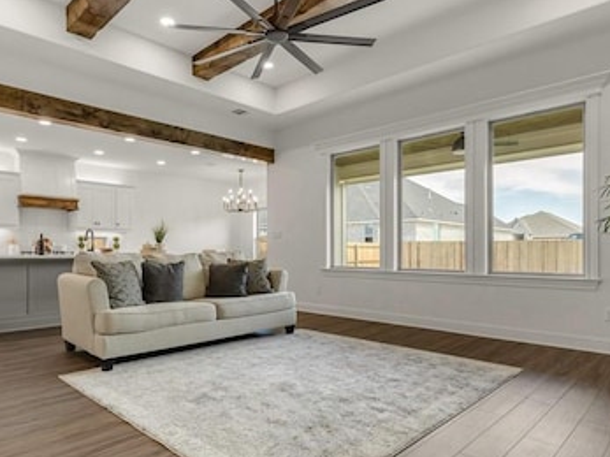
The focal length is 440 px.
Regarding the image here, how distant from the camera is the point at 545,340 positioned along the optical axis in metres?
4.54

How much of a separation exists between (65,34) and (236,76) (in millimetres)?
2228

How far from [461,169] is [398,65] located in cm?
140

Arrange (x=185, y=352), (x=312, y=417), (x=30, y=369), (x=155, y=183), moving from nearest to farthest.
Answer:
(x=312, y=417) → (x=30, y=369) → (x=185, y=352) → (x=155, y=183)

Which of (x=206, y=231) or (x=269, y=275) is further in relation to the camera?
(x=206, y=231)

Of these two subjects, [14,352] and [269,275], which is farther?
[269,275]

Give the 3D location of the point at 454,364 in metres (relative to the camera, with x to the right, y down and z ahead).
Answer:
(1.17, 1.11, 3.63)

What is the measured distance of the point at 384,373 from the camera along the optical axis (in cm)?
332

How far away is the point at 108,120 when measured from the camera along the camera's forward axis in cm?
497

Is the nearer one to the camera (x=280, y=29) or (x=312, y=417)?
(x=312, y=417)

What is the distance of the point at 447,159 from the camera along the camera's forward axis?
553 centimetres

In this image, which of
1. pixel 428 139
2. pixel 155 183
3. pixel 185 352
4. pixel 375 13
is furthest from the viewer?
pixel 155 183

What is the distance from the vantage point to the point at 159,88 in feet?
16.9

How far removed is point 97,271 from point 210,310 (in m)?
1.06

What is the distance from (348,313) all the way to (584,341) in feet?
8.66

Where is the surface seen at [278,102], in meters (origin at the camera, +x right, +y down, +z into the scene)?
(-0.43, -1.77, 6.34)

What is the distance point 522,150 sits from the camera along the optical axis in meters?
4.99

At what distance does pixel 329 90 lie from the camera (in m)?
5.72

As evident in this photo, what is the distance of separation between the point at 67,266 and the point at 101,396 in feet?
10.9

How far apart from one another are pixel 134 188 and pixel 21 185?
229 cm

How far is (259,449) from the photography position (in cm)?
201

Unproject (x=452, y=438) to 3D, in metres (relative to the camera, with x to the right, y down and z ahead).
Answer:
(0.73, 1.08, 2.27)

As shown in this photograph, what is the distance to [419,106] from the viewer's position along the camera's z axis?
221 inches
